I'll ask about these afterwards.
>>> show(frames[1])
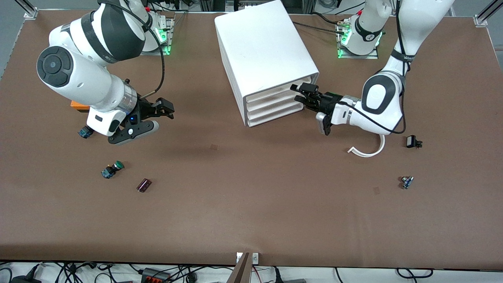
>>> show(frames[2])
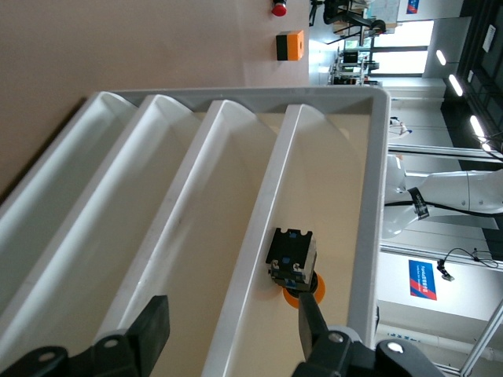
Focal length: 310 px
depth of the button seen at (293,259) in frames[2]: 0.220 metres.
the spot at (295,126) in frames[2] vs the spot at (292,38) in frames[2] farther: The spot at (292,38) in frames[2].
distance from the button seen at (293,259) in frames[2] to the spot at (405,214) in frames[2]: 0.633 metres.
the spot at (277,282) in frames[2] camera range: 0.233 metres.
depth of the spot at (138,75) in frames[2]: 0.374 metres.
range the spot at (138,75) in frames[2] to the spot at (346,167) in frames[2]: 0.277 metres.
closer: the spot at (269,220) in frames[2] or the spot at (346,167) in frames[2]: The spot at (269,220) in frames[2].
